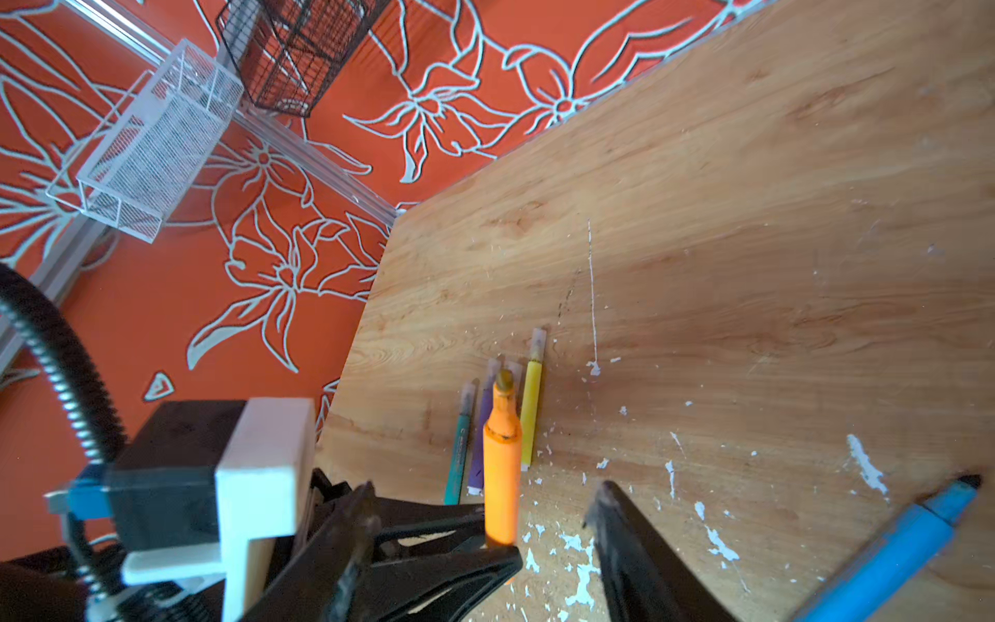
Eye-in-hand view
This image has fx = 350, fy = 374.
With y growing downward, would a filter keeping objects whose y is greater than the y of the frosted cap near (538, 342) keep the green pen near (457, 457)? yes
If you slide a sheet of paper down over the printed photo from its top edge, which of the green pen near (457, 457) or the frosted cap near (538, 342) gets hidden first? the frosted cap
